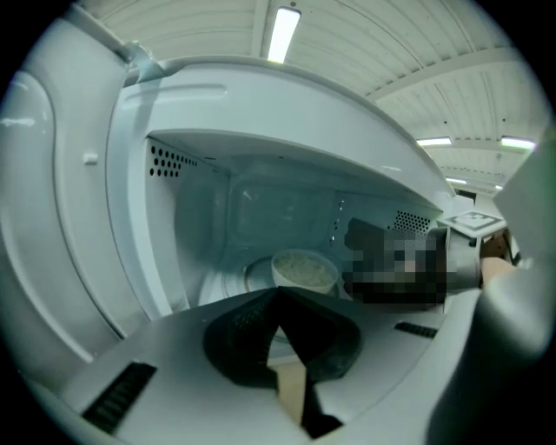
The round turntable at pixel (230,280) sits 21 centimeters from the camera.
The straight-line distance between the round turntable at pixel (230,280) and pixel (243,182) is 21 centimeters.
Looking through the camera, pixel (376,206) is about 22 centimeters away.
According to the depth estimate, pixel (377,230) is 22 centimeters from the camera.
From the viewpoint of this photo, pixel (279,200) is 32 centimeters away.
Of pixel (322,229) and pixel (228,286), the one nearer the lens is pixel (228,286).
